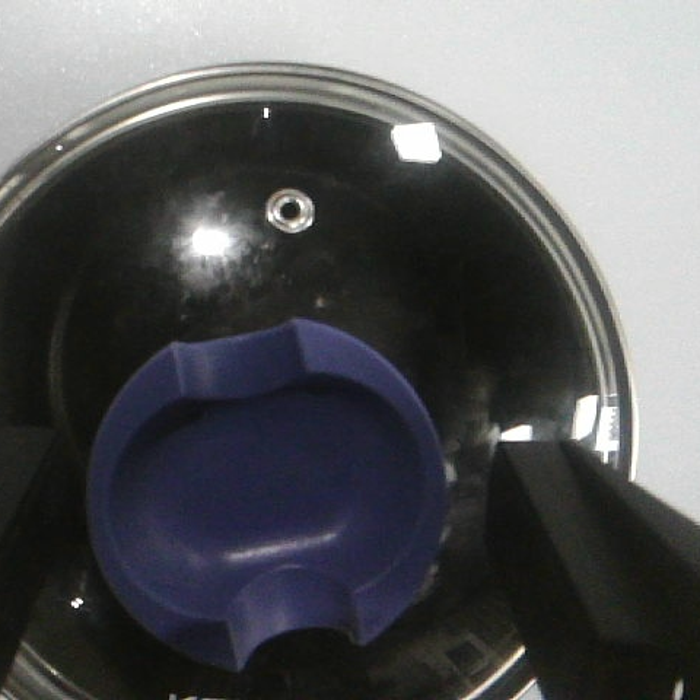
- Before the grasp: does the knob fit within a 4cm grip aperture?
- No
- how far away is the knob from the camera in this shot
In cm, please. Roughly is fine.
- About 12cm
